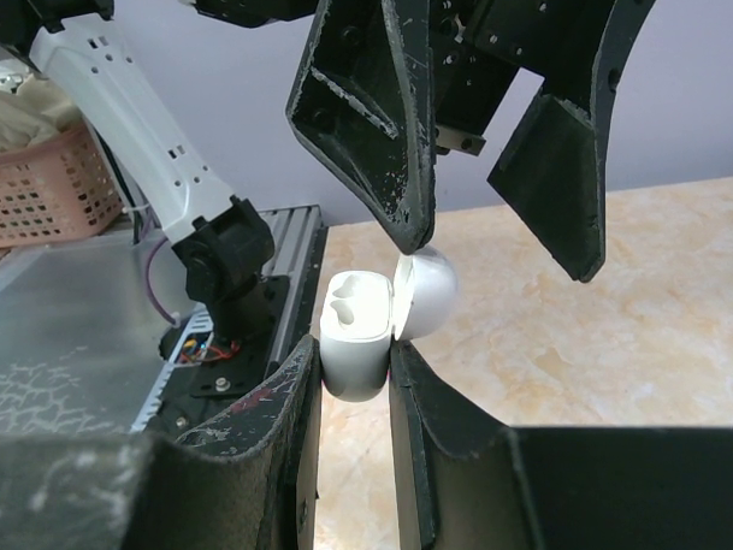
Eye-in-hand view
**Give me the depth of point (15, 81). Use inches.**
28.8

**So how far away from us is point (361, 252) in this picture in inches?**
25.7

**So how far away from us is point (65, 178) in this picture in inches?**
29.6

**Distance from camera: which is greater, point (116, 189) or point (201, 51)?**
point (116, 189)

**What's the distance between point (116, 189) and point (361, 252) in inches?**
16.9

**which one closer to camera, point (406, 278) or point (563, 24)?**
point (406, 278)

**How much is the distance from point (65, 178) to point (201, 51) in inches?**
12.1

